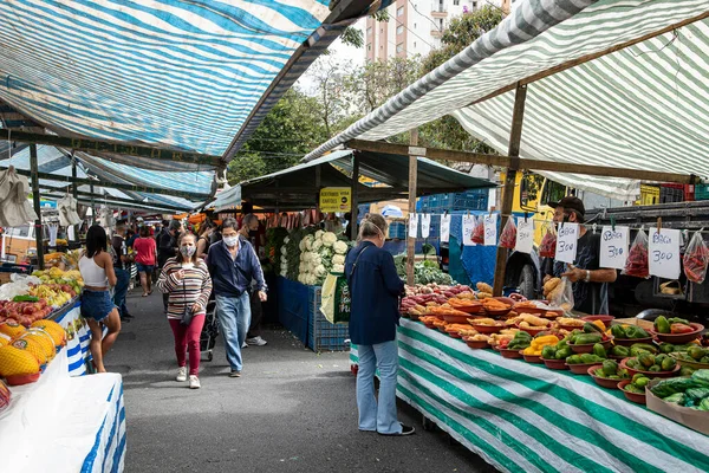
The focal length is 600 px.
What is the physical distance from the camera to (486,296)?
6.96m

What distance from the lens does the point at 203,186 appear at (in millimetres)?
14852

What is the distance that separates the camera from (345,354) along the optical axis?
9.58 meters

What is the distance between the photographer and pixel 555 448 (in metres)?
3.85

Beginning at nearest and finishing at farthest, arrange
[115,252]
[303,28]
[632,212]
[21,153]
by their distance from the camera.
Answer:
1. [303,28]
2. [632,212]
3. [21,153]
4. [115,252]

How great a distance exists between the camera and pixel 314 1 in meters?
2.73

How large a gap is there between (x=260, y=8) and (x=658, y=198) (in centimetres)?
1251

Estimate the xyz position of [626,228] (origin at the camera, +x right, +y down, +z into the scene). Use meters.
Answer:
(2.46, -0.07, 5.43)

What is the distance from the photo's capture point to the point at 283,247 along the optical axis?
40.0 feet

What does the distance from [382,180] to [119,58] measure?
9.65 meters

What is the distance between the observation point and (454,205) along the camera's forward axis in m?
20.4

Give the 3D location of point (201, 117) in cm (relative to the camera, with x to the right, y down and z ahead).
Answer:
(-143, -111, 561)

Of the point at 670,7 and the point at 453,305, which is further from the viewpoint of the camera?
the point at 453,305

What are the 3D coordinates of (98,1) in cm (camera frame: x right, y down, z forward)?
(-129, -118, 303)

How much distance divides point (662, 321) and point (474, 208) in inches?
653

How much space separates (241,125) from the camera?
19.1 ft

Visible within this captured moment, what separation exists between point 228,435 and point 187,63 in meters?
3.47

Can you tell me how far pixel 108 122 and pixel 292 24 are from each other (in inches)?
167

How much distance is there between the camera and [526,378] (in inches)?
167

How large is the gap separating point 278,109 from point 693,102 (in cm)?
2722

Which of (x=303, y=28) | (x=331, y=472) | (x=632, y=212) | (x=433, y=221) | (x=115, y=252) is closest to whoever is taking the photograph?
(x=303, y=28)

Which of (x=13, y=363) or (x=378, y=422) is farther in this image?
(x=378, y=422)

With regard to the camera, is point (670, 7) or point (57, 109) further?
point (57, 109)
